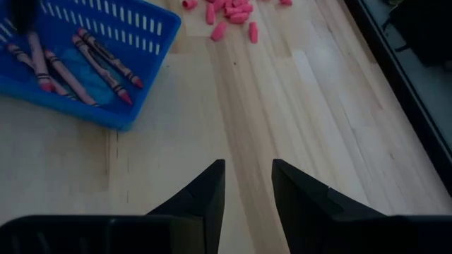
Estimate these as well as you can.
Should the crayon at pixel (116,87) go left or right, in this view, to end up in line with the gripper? Right
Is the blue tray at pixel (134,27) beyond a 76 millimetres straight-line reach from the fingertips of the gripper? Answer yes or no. Yes
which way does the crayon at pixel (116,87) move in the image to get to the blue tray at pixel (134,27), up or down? Up
